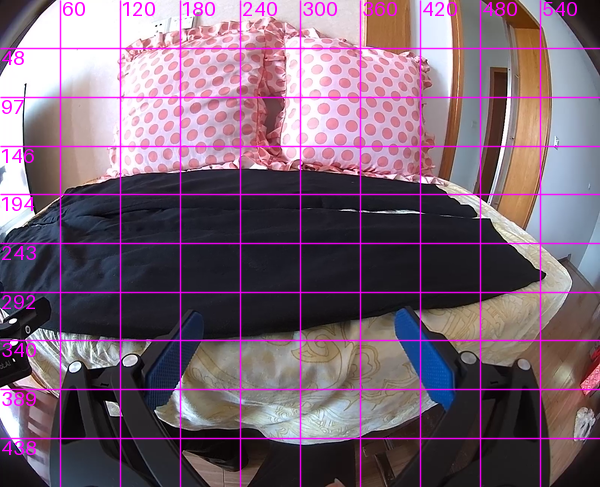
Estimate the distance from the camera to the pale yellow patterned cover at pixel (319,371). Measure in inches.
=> Relative to the camera, the pale yellow patterned cover at pixel (319,371) sits at a depth of 5 in.
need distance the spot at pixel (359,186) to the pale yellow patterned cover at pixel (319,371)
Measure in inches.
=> The real-world distance between the spot at pixel (359,186) and the pale yellow patterned cover at pixel (319,371) is approximately 14 in.
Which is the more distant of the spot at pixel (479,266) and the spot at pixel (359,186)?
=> Between the spot at pixel (479,266) and the spot at pixel (359,186), the object deeper in the scene is the spot at pixel (359,186).
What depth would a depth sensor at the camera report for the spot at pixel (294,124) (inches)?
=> The camera sees the spot at pixel (294,124) at a depth of 20 in.
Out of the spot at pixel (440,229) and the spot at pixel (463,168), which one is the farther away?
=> Between the spot at pixel (440,229) and the spot at pixel (463,168), the more distant from the lens is the spot at pixel (463,168).
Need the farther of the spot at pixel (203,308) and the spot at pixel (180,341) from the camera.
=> Of the spot at pixel (203,308) and the spot at pixel (180,341), the one with the larger depth is the spot at pixel (203,308).
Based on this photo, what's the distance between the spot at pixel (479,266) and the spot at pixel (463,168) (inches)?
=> distance from the spot at pixel (479,266) to the spot at pixel (463,168) is roughly 107 in
